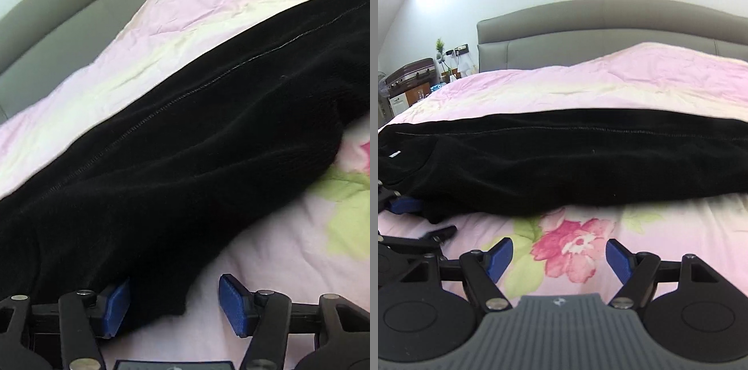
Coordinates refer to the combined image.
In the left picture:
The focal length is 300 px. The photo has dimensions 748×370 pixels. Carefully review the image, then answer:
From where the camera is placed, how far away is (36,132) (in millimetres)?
685

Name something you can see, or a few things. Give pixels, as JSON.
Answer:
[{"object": "pink bedspread", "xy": [333, 281]}]

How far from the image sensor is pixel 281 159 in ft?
0.54

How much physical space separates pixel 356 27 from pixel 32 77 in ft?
3.99

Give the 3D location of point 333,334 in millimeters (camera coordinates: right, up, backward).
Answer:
(42, -40, -67)

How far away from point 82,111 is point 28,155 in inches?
6.08

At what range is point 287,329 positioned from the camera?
75 mm

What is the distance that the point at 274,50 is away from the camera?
0.29 meters

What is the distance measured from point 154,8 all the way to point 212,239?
917 mm

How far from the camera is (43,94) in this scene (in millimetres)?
1107

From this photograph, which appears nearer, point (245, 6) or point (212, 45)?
point (212, 45)

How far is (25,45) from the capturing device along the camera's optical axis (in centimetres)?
107.1

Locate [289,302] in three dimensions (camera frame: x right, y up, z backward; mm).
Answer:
(36, -40, -92)

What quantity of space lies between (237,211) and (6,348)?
0.422 feet

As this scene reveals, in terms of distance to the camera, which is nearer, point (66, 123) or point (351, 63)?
point (351, 63)

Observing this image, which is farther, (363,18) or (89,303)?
(363,18)

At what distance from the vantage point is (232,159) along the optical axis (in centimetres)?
17.8

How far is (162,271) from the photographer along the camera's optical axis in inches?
6.15
